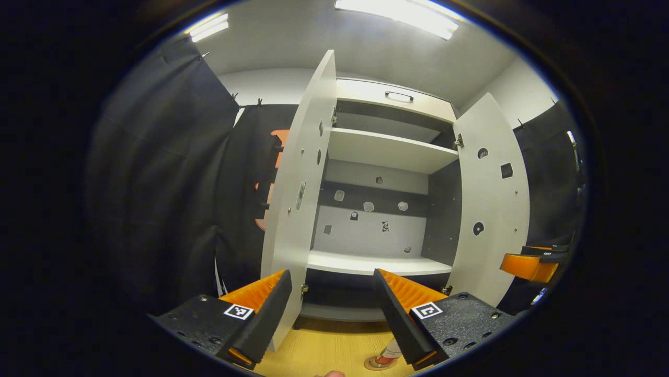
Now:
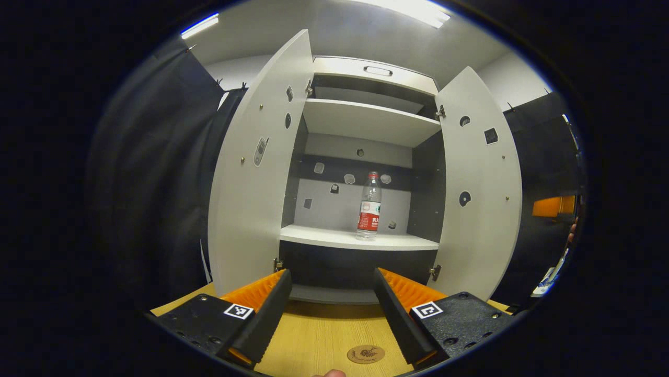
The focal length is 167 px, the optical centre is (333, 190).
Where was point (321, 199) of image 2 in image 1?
[340, 225]
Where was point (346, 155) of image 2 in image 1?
[365, 182]
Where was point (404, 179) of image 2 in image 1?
[420, 206]
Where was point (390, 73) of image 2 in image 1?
[410, 99]
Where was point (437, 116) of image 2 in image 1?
[455, 145]
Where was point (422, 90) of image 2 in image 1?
[441, 117]
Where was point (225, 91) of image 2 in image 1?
[240, 106]
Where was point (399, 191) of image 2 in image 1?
[415, 218]
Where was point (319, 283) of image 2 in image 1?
[337, 305]
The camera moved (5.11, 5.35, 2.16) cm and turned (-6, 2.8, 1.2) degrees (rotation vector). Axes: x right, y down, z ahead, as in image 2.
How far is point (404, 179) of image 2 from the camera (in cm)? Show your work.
In image 1: (420, 206)
Lens distortion: too large to triangulate
Estimated depth ≈ 70.8 cm
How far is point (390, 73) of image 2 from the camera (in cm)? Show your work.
In image 1: (410, 99)
Lens distortion: too large to triangulate
Estimated depth ≈ 48.5 cm
